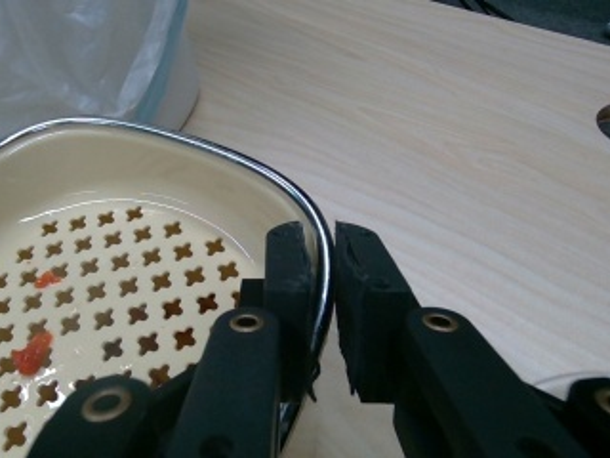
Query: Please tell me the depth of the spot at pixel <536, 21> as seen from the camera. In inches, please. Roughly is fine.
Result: 57
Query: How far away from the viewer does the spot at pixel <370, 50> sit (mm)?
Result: 372
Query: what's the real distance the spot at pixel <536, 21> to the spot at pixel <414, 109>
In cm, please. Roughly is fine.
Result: 145
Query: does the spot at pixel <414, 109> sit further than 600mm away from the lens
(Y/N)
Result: N
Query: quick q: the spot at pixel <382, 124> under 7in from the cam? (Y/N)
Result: N
